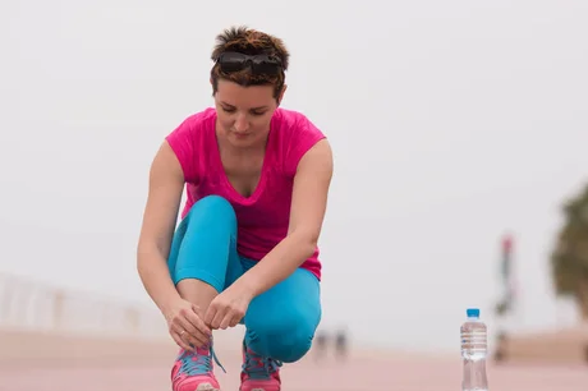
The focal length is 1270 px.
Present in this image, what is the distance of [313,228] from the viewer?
5081 millimetres

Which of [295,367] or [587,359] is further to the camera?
[587,359]

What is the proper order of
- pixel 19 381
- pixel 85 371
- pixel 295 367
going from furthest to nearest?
pixel 295 367 > pixel 85 371 > pixel 19 381

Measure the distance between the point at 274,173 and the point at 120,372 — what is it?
8538 mm

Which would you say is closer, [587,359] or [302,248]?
[302,248]

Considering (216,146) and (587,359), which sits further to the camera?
(587,359)

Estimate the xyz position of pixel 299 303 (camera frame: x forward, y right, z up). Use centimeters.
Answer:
(531, 2, -45)

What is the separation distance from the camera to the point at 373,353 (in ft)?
181

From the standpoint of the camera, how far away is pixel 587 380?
1279 cm

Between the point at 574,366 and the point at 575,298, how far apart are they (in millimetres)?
50409

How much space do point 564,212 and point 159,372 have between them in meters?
59.9

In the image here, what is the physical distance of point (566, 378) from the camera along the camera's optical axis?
43.1 feet

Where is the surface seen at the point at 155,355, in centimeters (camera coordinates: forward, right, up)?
(2569, -279, -322)

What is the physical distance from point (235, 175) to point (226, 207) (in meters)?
0.23

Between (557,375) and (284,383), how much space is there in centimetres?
632

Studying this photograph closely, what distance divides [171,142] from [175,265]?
0.52 meters

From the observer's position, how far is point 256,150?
17.6 ft

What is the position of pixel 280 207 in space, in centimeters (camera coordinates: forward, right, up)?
(545, -6, -5)

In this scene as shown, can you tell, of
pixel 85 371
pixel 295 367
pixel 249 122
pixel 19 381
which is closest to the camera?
pixel 249 122

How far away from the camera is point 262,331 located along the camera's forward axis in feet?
17.6

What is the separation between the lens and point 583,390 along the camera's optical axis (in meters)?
8.76

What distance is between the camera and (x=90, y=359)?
68.4 ft

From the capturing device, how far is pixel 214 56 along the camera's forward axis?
5.08m
